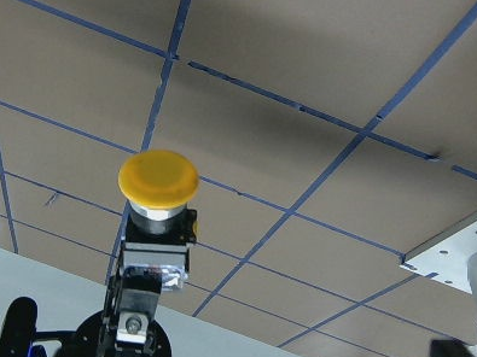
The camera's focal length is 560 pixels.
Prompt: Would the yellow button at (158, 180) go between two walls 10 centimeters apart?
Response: Yep

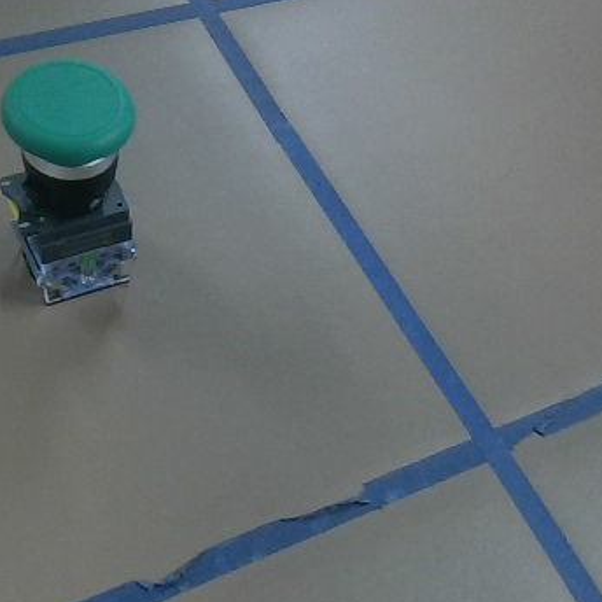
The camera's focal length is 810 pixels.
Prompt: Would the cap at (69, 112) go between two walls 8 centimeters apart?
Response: Yep

